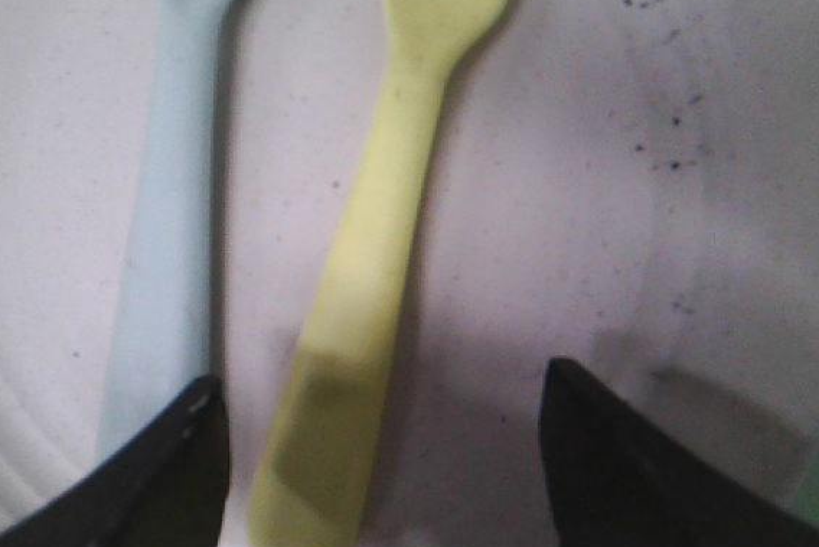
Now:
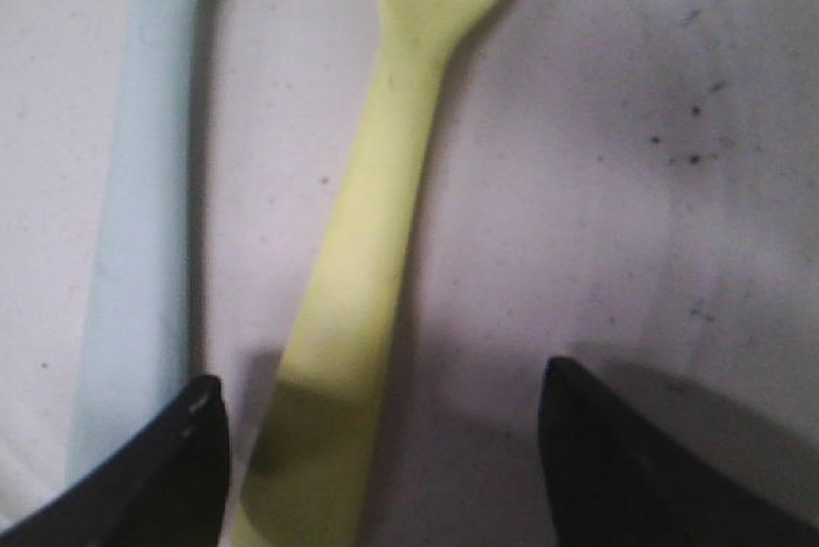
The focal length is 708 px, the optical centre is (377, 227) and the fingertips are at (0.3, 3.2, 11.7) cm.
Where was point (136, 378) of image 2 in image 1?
[161, 366]
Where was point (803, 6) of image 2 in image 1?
[771, 26]
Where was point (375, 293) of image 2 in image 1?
[381, 288]
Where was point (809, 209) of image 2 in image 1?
[779, 211]
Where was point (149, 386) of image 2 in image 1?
[173, 373]
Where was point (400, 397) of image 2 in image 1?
[404, 384]
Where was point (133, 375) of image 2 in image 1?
[158, 363]
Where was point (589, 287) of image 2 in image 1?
[578, 284]
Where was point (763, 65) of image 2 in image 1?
[736, 80]
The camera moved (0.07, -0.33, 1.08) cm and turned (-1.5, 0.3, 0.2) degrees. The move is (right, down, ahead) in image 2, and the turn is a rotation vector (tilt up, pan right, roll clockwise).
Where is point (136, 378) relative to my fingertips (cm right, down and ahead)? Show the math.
Match in image 1: (161, 366)
Lens distortion: small
Corrected for the turn = (161, 366) rotated by (1.5, -0.3, -0.2) degrees = (158, 348)
Parallax in y = 348 - 378 = -30 px
Pixels from centre = 348 - 227 = 121 px
Depth = (focal length × move down - pixels from centre × move ahead) / parallax = (708 × (-0.33) - 121 × 1.08) / (-30) = (-233.64 - 130.68) / (-30) = -364.32 / (-30) = 12.1 cm
Right of the camera = (x - centre x) × depth / focal length = (136 - 377) × 12.1 / 708 = -4.1 cm
Down from the camera = (y - centre y) × depth / focal length = (378 - 227) × 12.1 / 708 = 2.6 cm
From the fingertips = (right, down, depth) - fingertips = (-4.1, 2.6, 12.1) - (0.3, 3.2, 11.7) = (-4.4, -0.6, 0.4) cm
If I closed now, would that point be between the fingertips? maybe
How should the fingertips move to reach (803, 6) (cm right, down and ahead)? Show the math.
Match in image 1: (771, 26)
Lens distortion: small
Corrected for the turn = (771, 26) rotated by (1.5, -0.3, -0.2) degrees = (768, 5)
Parallax in x = 768 - 803 = -35 px
Pixels from centre = 768 - 377 = 391 px
Depth = (focal length × move right - pixels from centre × move ahead) / parallax = (708 × 0.07 - 391 × 1.08) / (-35) = (49.56 - 422.28) / (-35) = -372.72 / (-35) = 10.6 cm
Right of the camera = (x - centre x) × depth / focal length = (803 - 377) × 10.6 / 708 = 6.4 cm
Down from the camera = (y - centre y) × depth / focal length = (6 - 227) × 10.6 / 708 = -3.3 cm
From the fingertips = (right, down, depth) - fingertips = (6.4, -3.3, 10.6) - (0.3, 3.2, 11.7) = (6.1, -6.5, -1.1) cm
If I closed now, would that point be between the fingertips? no
